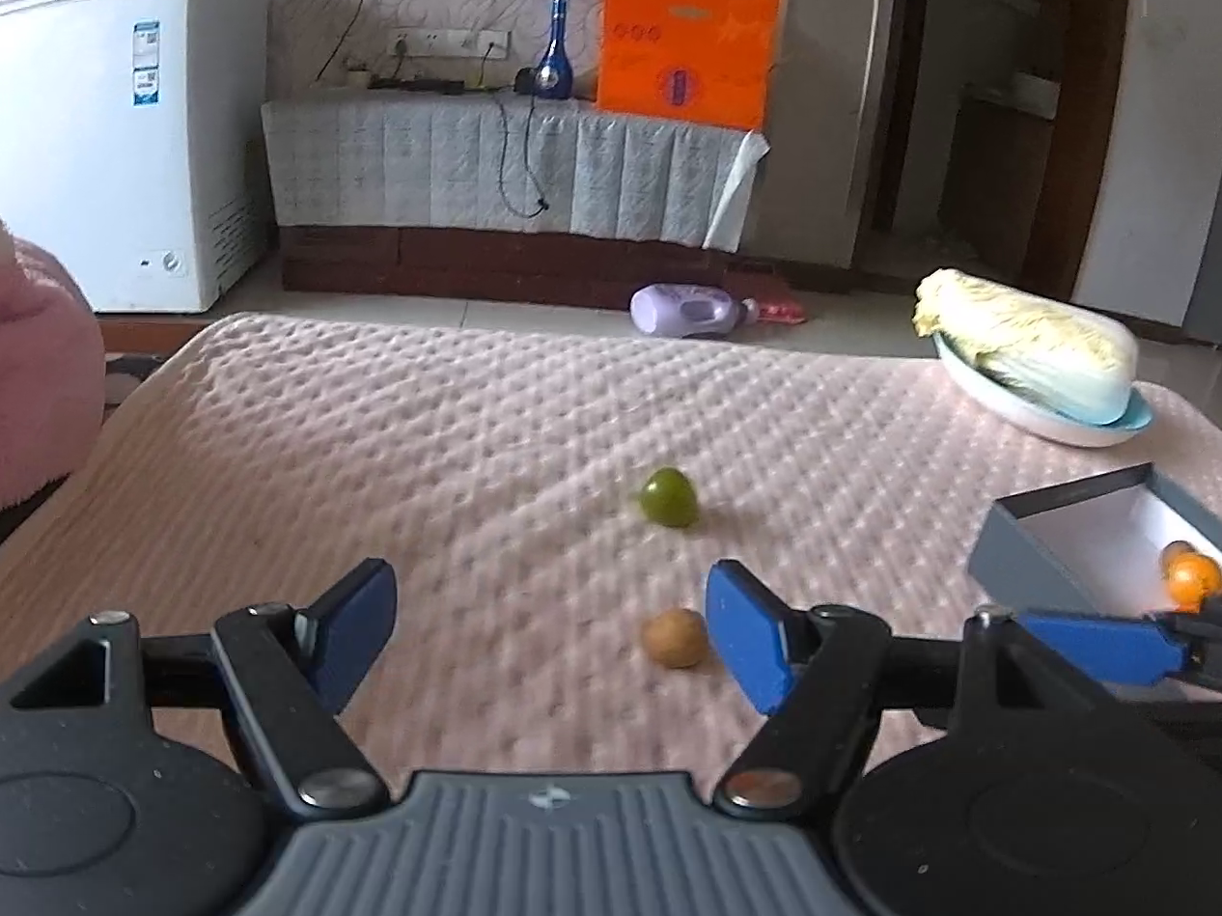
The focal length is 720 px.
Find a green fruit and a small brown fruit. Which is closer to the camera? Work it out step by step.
Green fruit: pixel (670, 497), depth ~ 33.2 cm
Small brown fruit: pixel (676, 638), depth ~ 25.3 cm
Compare the depths: 25.3 < 33.2
Answer: small brown fruit
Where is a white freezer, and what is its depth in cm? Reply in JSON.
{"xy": [100, 128], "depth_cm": 134.0}
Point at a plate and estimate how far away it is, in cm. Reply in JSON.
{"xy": [1041, 418], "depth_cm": 41.6}
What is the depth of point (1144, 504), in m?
0.337
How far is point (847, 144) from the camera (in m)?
1.978
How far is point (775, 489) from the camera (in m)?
0.371
